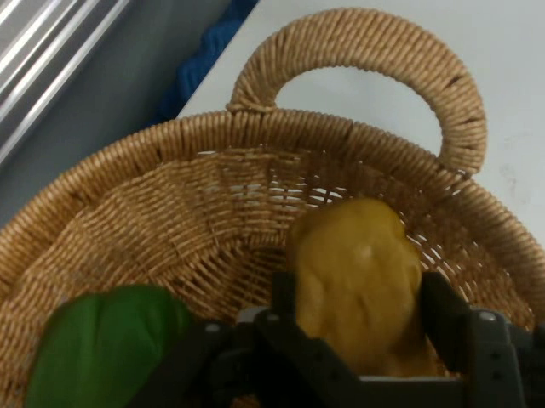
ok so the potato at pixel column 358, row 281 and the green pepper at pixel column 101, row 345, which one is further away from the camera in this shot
The green pepper

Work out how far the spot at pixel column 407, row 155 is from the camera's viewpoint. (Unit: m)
0.230 meters

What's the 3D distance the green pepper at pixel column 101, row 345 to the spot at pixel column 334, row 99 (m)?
0.202 meters

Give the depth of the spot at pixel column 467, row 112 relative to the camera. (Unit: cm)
20.1 centimeters

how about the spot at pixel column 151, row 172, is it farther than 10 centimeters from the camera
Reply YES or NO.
YES

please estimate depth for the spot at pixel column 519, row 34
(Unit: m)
0.338 meters

